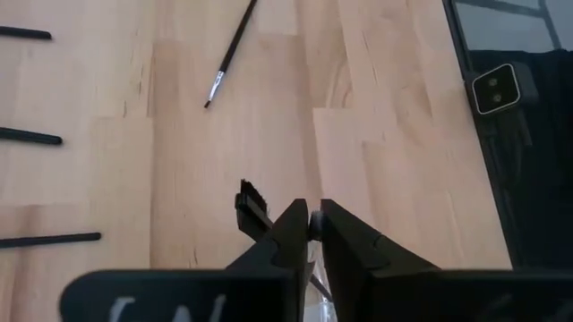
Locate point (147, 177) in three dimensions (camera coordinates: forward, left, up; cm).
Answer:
(21.7, 10.7, -1.0)

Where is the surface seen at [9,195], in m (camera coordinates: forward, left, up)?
(0.192, 0.186, -0.021)

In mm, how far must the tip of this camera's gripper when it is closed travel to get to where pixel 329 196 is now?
146

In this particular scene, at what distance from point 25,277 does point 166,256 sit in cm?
8.3

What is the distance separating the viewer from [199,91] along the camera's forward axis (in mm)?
245

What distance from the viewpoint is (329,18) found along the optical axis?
304mm

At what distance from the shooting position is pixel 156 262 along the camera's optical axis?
20.5cm

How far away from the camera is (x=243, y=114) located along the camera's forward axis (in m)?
0.251

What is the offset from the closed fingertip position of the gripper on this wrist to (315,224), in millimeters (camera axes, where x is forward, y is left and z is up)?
(-7, 1, -2)

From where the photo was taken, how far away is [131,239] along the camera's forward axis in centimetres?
20.4

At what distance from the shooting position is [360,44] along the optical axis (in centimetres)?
30.6

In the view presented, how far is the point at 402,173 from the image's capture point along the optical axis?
280 millimetres

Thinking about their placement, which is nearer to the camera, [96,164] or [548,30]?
[96,164]

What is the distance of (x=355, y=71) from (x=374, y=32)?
2.31 inches

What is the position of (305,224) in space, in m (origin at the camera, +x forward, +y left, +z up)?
(0.083, -0.005, -0.017)

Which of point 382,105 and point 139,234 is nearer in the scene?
point 139,234

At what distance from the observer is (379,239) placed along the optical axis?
72mm

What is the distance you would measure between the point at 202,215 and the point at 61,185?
9.9cm

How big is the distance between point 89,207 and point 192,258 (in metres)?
0.080

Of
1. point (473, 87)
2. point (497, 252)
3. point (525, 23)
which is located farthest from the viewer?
point (525, 23)

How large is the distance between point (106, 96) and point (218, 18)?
0.120 meters

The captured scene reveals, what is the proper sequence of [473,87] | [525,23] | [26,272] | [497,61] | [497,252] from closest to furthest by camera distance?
[26,272]
[497,252]
[473,87]
[497,61]
[525,23]

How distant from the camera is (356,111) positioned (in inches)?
11.17

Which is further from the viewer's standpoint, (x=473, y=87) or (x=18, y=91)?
(x=473, y=87)

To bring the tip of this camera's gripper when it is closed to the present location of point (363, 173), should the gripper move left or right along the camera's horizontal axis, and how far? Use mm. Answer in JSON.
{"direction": "right", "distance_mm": 59}

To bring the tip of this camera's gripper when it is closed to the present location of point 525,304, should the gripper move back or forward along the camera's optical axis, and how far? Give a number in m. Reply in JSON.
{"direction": "back", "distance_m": 0.073}

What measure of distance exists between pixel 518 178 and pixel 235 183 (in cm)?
30.1
